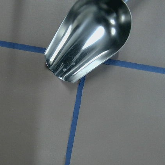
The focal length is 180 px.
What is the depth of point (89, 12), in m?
0.285
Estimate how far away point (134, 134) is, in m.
0.327
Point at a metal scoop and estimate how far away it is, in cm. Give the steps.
Pixel: (89, 37)
Opposite edges: (63, 20), (114, 54)
Span in the image = sqrt((114 - 63)^2 + (54 - 20)^2) = 61 px
Real span: about 9.7 cm
Depth = focal length * real span / span in the image = 180 * 9.7 / 61 = 28.6 cm
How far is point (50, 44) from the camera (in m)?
0.300
